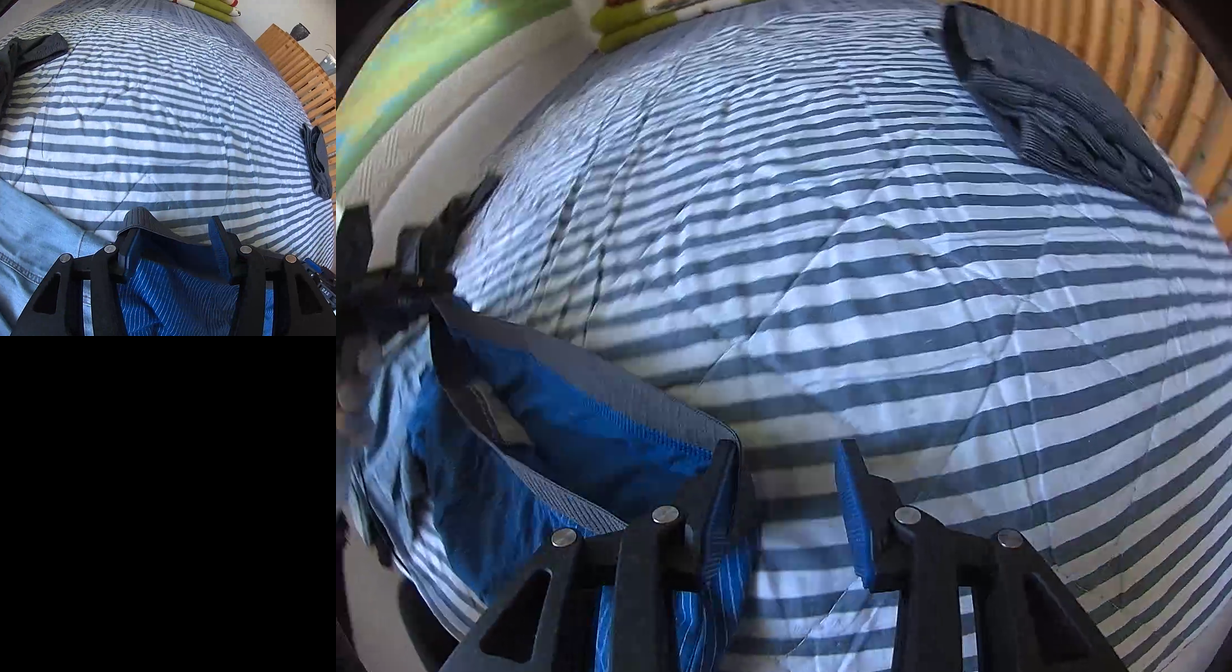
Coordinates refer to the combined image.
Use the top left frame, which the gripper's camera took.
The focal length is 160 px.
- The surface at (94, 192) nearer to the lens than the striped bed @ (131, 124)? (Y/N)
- Y
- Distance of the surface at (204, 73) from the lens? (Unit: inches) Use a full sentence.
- The surface at (204, 73) appears at a camera distance of 11.6 inches.
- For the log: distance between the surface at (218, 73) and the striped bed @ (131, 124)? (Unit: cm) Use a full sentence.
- The 3D distance between the surface at (218, 73) and the striped bed @ (131, 124) comes to 26.6 centimeters.
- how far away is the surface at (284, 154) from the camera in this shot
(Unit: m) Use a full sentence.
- The camera is separated from the surface at (284, 154) by 0.309 meters.
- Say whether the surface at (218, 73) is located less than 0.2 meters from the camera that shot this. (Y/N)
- N
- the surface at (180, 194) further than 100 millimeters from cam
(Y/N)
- Y
